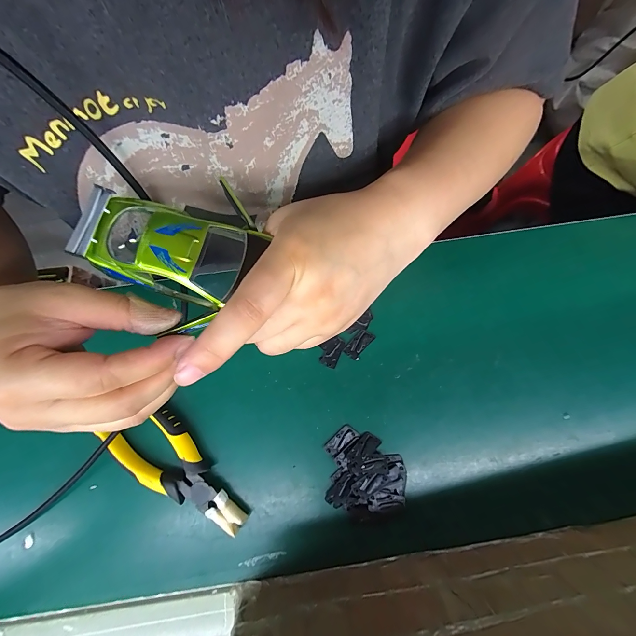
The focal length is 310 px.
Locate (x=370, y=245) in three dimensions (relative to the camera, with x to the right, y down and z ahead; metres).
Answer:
(0.029, -0.039, 0.167)

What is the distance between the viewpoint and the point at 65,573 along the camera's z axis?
0.268m

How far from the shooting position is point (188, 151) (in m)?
0.195

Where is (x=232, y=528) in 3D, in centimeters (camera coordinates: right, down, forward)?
(-7.5, 18.5, 26.8)

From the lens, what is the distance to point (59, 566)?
0.271m

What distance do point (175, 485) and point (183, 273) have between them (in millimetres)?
215

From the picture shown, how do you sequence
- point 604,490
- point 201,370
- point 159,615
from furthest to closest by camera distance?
point 604,490 → point 159,615 → point 201,370

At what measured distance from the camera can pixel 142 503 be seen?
29.0 centimetres

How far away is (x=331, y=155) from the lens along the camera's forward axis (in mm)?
207

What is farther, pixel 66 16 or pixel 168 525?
pixel 168 525

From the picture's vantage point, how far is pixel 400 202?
177 millimetres

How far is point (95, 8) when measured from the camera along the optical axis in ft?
0.441

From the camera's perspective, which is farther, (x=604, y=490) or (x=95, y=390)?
(x=604, y=490)

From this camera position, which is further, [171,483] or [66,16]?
[171,483]

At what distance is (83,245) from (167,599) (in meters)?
0.301

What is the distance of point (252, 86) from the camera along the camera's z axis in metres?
0.167

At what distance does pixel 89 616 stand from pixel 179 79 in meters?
0.418

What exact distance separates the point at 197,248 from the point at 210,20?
0.108 metres

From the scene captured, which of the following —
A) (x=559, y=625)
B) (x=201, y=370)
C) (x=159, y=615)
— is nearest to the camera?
(x=201, y=370)

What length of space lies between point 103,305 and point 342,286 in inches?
5.01

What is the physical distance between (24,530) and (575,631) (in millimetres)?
422

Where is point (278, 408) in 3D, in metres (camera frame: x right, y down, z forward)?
(-0.040, 0.092, 0.308)

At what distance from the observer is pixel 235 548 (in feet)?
0.908
